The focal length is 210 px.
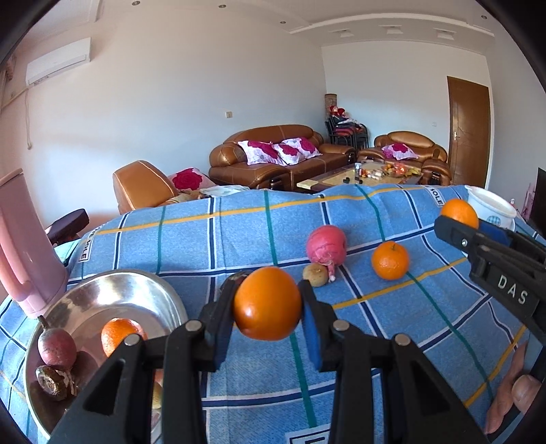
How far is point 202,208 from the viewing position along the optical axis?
0.29 m

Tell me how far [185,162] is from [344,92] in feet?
11.38

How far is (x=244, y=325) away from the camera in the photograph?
3.56 inches

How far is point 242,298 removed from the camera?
9.4 cm

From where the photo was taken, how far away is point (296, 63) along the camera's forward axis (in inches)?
112.56

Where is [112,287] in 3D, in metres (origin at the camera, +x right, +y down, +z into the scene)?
(-0.196, 0.069, 0.205)

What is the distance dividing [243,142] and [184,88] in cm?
104.5

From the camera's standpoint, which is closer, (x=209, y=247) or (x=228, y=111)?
(x=209, y=247)

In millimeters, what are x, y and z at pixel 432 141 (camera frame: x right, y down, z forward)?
(2841, -1581, 2464)

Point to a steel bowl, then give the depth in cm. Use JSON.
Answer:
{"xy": [113, 294], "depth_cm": 20.5}

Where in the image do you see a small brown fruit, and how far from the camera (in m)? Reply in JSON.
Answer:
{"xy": [316, 274], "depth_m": 0.212}

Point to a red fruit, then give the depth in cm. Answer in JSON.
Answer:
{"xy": [326, 244], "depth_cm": 21.9}

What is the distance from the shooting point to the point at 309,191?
60.15 inches

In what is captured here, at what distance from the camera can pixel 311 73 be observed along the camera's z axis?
317.3 cm

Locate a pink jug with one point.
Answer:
(26, 246)

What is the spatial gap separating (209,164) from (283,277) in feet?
8.74

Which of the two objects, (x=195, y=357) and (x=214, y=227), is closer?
(x=195, y=357)

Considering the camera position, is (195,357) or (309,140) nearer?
(195,357)

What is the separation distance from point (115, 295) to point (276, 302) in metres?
0.23

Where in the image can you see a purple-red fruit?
(56, 347)

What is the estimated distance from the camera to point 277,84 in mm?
2781

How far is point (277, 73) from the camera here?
2693mm
